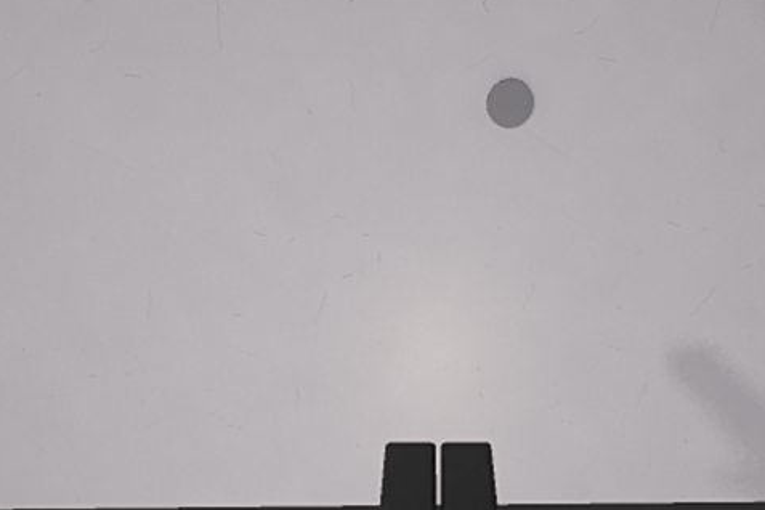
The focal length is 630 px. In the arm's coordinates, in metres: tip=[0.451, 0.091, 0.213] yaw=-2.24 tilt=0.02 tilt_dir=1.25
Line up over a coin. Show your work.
Coin: pixel (510, 103)
Going straight down, the gripper lands at: (443, 115)
Error right in the picture: about 0.031 m
Error up in the picture: about 0.006 m
Picture right, in the arm's axes = (cos(yaw), sin(yaw)) = (cos(-2.24), sin(-2.24)) = (-0.620, -0.784)
Picture up, in the arm's axes = (-sin(yaw), cos(yaw)) = (0.784, -0.620)
Move = error right * picture right + error up * picture up = 0.031 * (-0.620, -0.784) + 0.006 * (0.784, -0.620) = (-0.015, -0.028) m
Goal = tip + move = (0.451, 0.091) + (-0.015, -0.028) = (0.436, 0.063) m
Length of the move = sqrt((-0.015)^2 + (-0.028)^2) = 0.032 m
Lined up to begin with (within 0.02 m)? 0.032 >= 0.02, so no
